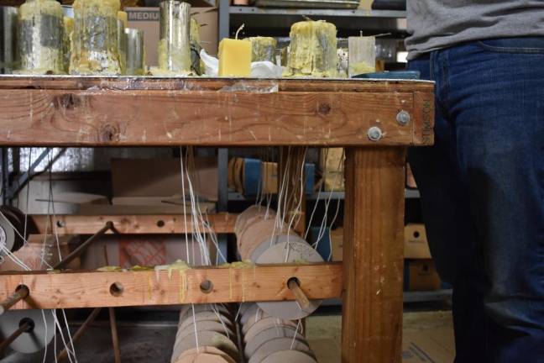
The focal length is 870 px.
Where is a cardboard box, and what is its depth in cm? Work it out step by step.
Position in the image: (139, 251)
Edge pixels: (81, 255), (200, 249)
Size in pixels = √((200 - 81)² + (255 - 249)²) = 119 px
Actual size ≈ 40.0 cm
Depth = focal length × actual size / size in pixels = 870 × 40.0 / 119 = 292.4 cm
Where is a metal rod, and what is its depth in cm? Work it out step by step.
Position in the image: (83, 246)
Edge pixels: (53, 269), (112, 223)
Size in pixels = √((112 - 53)² + (269 - 223)²) = 75 px
Actual size ≈ 20.6 cm
Depth = focal length × actual size / size in pixels = 870 × 20.6 / 75 = 239.0 cm
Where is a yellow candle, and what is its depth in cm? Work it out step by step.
Position in the image: (234, 58)
Edge pixels: (233, 39), (235, 76)
Size in pixels = √((235 - 233)² + (76 - 39)²) = 37 px
Actual size ≈ 7.1 cm
Depth = focal length × actual size / size in pixels = 870 × 7.1 / 37 = 166.9 cm
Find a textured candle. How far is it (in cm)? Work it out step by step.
Position in the image: (312, 49)
Edge pixels: (308, 76), (316, 21)
Size in pixels = √((316 - 308)² + (76 - 21)²) = 56 px
Actual size ≈ 11.5 cm
Depth = focal length × actual size / size in pixels = 870 × 11.5 / 56 = 178.7 cm
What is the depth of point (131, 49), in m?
1.881
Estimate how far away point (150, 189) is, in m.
3.112
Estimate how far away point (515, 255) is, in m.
1.827
